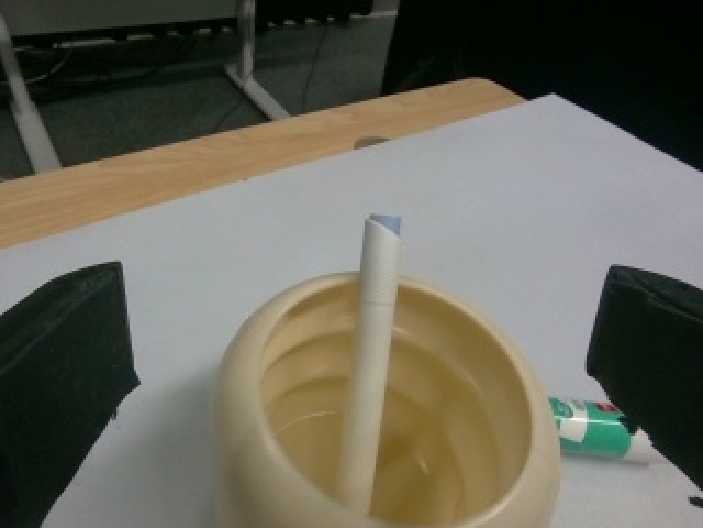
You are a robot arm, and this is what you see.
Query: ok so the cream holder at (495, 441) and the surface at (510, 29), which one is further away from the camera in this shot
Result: The surface at (510, 29).
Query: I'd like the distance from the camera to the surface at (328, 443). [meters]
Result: ~0.216 m.
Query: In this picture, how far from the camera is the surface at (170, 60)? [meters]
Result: ~1.813 m.
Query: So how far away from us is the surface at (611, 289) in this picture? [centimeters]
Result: ~8.6 cm.
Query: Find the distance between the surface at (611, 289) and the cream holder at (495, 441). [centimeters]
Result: ~9.3 cm.
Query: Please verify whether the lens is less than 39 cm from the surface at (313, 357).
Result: Yes.
